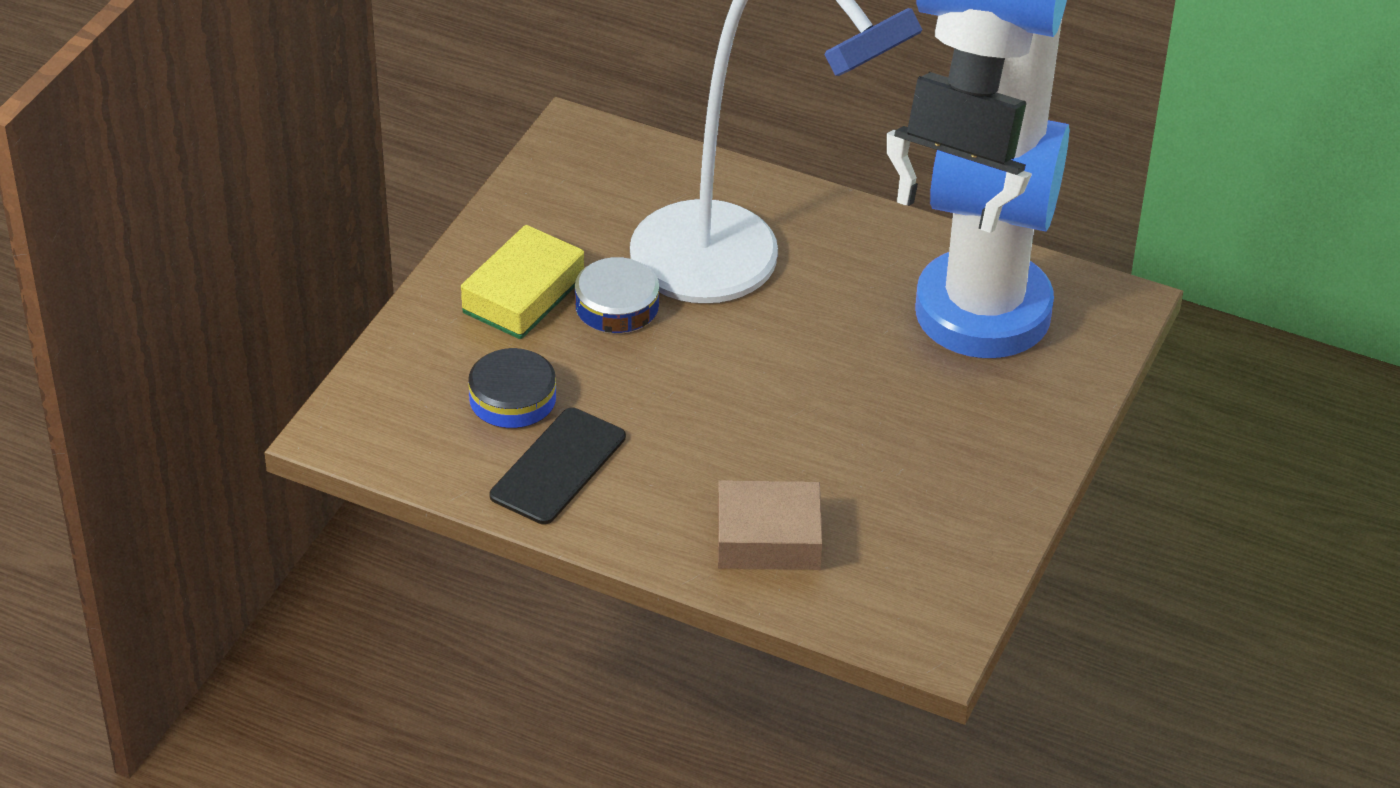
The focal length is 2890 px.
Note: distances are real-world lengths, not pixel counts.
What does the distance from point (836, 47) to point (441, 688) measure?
1129 millimetres

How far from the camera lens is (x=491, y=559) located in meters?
3.539

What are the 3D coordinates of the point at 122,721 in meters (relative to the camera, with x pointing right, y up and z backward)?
(-0.643, -0.365, -3.225)

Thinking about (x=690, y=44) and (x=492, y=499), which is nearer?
(x=492, y=499)

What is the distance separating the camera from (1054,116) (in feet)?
13.716

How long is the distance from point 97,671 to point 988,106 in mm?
1291

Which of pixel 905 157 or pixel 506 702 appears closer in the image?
pixel 905 157

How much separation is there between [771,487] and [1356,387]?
1.332 meters

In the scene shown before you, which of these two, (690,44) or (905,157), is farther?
(690,44)

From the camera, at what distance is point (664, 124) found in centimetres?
415.2

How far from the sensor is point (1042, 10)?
2347 mm

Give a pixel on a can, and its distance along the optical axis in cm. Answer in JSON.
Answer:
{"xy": [617, 295], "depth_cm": 290.8}

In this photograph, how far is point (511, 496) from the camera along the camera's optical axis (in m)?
2.742

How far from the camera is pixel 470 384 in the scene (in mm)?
2816

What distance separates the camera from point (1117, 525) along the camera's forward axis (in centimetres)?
359.8

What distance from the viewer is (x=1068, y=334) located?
9.613ft

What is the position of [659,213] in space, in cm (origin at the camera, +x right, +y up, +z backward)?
(-4.2, 18.9, -302.7)

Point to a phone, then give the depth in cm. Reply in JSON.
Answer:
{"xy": [557, 465], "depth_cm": 277.3}

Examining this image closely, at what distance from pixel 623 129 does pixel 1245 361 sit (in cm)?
106.9
